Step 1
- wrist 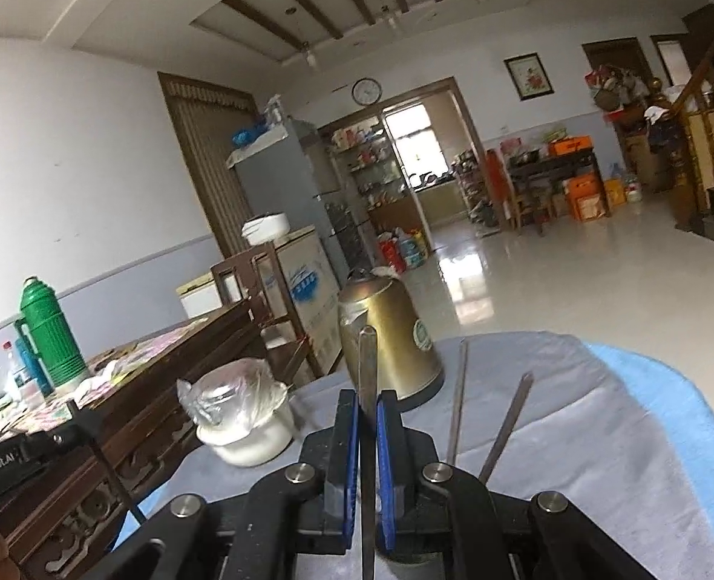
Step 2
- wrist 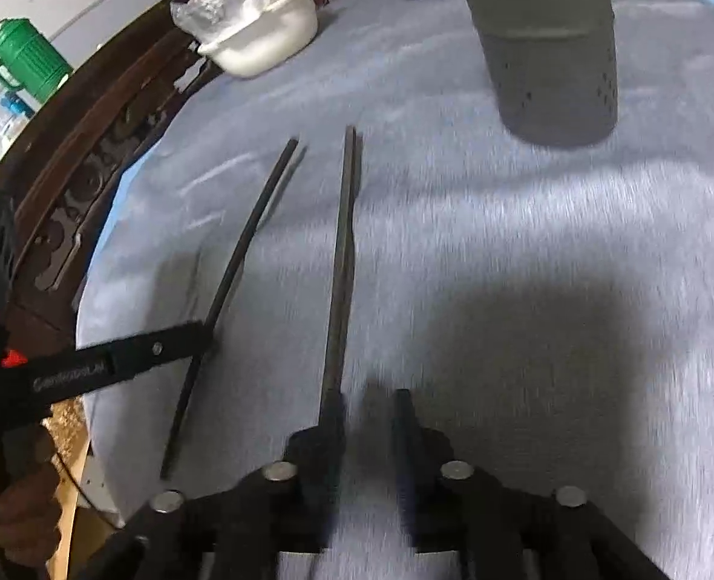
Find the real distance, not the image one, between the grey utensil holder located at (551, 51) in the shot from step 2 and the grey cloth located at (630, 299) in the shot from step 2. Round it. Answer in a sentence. The grey cloth located at (630, 299) in the shot from step 2 lies at a distance from the grey utensil holder located at (551, 51) in the shot from step 2 of about 11 cm.
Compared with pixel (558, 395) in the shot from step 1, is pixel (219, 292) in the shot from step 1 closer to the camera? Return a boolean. false
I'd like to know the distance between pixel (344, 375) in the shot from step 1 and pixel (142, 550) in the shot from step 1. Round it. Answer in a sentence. The direct distance between pixel (344, 375) in the shot from step 1 and pixel (142, 550) in the shot from step 1 works out to 76 cm.
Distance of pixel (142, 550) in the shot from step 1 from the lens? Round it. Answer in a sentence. Pixel (142, 550) in the shot from step 1 is at a depth of 5 cm.
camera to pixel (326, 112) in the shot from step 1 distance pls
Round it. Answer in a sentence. Along the camera's viewing axis, pixel (326, 112) in the shot from step 1 is 434 cm out.
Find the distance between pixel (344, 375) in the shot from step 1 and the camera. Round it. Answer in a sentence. Pixel (344, 375) in the shot from step 1 lies at roughly 80 cm from the camera.
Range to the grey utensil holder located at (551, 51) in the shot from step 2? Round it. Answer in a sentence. The grey utensil holder located at (551, 51) in the shot from step 2 lies at roughly 12 cm from the camera.
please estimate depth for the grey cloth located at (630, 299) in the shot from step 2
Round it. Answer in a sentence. Seen from the camera, the grey cloth located at (630, 299) in the shot from step 2 lies at a depth of 12 cm.
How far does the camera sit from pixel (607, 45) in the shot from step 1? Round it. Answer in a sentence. Relative to the camera, pixel (607, 45) in the shot from step 1 sits at a depth of 317 cm.
